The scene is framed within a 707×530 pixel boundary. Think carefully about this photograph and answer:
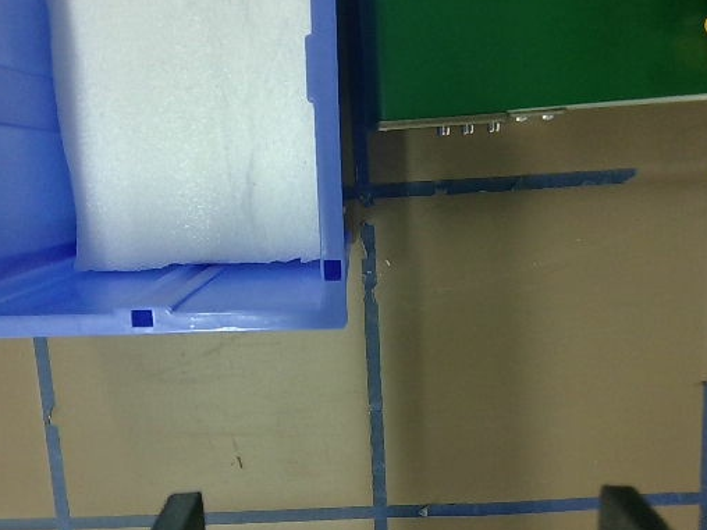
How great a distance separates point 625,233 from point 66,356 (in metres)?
0.405

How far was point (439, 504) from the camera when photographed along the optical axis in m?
0.478

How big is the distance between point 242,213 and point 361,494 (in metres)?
0.227

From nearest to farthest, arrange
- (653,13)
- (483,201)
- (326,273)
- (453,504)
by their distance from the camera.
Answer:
(326,273) < (653,13) < (483,201) < (453,504)

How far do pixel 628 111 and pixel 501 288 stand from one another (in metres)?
0.144

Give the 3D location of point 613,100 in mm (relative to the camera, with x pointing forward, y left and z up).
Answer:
(360, -144, 91)

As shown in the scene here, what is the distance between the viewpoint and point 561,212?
445 millimetres

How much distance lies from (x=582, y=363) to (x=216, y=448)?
0.893 ft

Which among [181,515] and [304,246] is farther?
[304,246]

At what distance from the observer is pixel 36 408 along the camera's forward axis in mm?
470

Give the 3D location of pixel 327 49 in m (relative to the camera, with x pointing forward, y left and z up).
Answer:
(0.297, 0.012, 0.099)

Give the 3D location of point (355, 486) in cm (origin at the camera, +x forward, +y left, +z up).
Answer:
(47.6, -0.2, -16.4)

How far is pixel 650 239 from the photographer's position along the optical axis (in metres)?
0.447

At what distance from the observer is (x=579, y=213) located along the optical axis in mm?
445

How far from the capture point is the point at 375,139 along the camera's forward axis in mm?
438

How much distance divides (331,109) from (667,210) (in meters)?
0.269

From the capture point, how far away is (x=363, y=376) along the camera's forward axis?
46.4cm

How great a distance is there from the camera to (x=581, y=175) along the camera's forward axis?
1.447ft

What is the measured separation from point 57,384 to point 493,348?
31.6 cm

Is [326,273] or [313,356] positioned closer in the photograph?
[326,273]

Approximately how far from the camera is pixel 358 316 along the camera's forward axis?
17.99 inches

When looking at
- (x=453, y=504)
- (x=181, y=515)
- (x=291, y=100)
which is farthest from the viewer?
(x=453, y=504)

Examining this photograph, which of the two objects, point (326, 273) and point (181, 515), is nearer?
point (181, 515)
